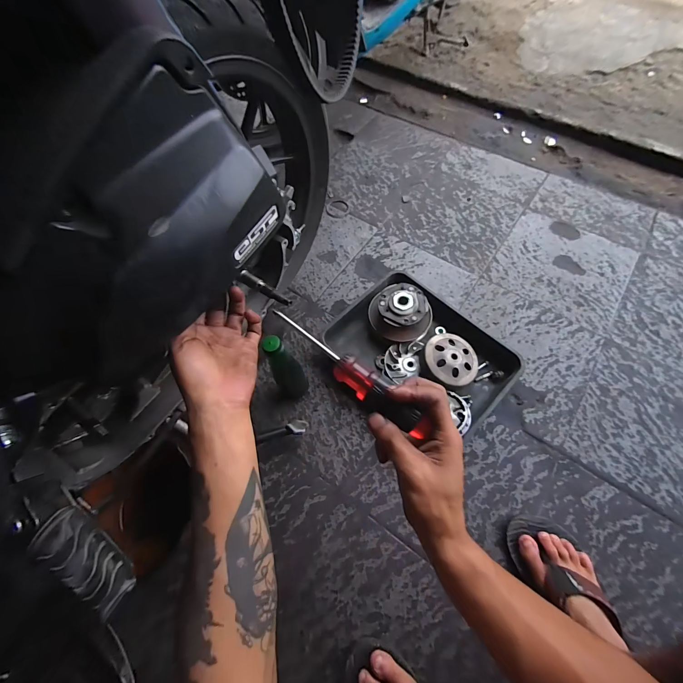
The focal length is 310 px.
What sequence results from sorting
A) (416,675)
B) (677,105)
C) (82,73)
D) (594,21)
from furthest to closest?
(594,21) → (677,105) → (416,675) → (82,73)

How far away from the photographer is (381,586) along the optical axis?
0.510 m

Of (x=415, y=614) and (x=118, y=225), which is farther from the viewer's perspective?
(x=415, y=614)

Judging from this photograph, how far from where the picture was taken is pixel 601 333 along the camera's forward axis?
68.9 centimetres

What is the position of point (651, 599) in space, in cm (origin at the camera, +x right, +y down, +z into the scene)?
(48.4, 40.3, 48.8)

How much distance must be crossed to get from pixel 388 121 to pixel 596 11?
4.185 feet

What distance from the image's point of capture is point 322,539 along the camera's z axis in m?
0.541

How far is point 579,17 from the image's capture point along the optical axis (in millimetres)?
1406

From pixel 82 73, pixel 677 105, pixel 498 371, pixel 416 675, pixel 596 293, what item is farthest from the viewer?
pixel 677 105

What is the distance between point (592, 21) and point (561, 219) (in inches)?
48.43

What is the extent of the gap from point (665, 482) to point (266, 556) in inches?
27.69

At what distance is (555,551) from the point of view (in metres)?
0.495

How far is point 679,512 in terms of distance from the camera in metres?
0.535

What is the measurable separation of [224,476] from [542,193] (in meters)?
1.056

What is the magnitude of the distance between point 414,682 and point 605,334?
0.732m

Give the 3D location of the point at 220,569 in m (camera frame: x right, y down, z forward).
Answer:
(-0.098, 0.185, 0.254)

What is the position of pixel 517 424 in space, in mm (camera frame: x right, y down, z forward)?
(346, 163, 616)

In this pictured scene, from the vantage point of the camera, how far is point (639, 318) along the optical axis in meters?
0.700

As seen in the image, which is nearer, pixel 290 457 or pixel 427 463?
pixel 427 463

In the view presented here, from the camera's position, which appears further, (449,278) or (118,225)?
(449,278)

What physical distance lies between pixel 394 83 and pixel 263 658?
160.5 cm

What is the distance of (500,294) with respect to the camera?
29.43 inches

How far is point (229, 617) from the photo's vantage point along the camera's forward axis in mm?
248
